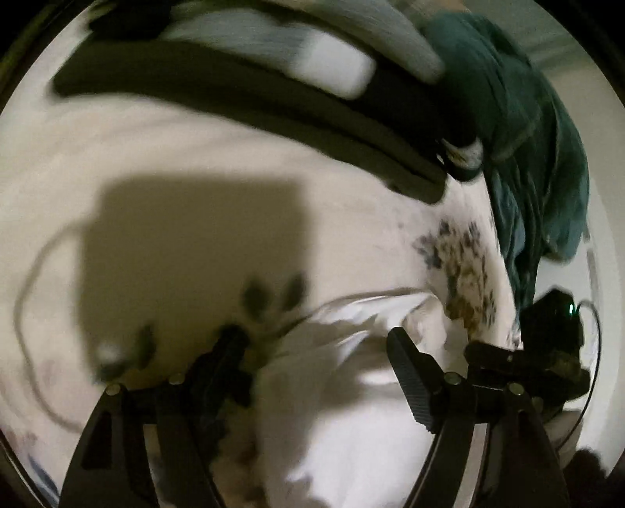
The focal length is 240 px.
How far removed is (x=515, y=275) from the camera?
44.8cm

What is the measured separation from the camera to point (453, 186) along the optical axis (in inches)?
12.09

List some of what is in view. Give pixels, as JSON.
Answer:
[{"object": "flower-printed bedsheet", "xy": [461, 274]}, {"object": "teal garment", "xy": [531, 149]}, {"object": "small white garment", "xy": [332, 414]}]

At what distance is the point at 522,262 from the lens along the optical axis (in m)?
0.454

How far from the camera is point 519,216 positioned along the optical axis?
39.9 cm

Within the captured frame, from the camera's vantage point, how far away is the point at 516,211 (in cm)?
39.5
